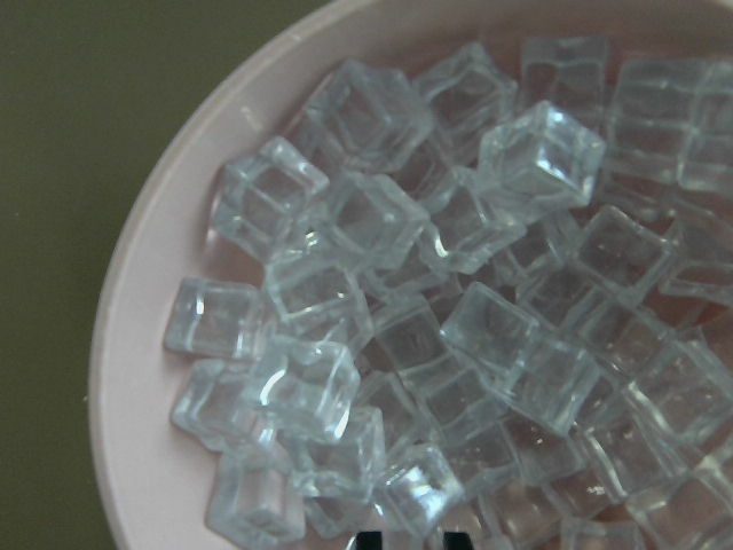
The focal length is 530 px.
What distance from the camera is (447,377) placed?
6.57 inches

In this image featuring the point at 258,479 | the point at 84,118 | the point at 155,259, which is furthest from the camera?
the point at 84,118

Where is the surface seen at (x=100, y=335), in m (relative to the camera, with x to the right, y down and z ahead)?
(-0.058, 0.013, 0.116)

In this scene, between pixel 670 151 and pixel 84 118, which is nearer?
pixel 670 151

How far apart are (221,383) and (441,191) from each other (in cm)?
8.2

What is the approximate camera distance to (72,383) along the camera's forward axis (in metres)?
0.216

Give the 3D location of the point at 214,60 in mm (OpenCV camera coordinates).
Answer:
(-59, -82, 203)

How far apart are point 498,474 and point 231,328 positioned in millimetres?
99

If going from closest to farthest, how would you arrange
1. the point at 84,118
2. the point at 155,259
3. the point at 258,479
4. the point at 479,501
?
1. the point at 155,259
2. the point at 258,479
3. the point at 479,501
4. the point at 84,118

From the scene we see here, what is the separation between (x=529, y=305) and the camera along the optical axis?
165mm

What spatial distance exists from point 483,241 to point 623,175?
0.044 meters

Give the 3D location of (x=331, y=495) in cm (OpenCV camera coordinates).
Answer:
(-1.1, 6.4, 15.3)

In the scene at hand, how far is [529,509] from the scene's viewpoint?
177 mm

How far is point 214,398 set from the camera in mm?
144

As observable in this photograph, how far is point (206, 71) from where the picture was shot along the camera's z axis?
0.204m

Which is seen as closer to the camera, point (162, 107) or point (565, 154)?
point (565, 154)

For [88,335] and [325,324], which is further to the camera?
[88,335]

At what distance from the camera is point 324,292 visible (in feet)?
0.498

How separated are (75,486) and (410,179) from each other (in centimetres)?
19.0

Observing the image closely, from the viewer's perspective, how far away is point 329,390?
0.469 feet

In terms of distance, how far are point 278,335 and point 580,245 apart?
3.68 inches

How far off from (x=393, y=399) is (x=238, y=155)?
0.288ft

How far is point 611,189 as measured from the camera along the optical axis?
15.6 cm
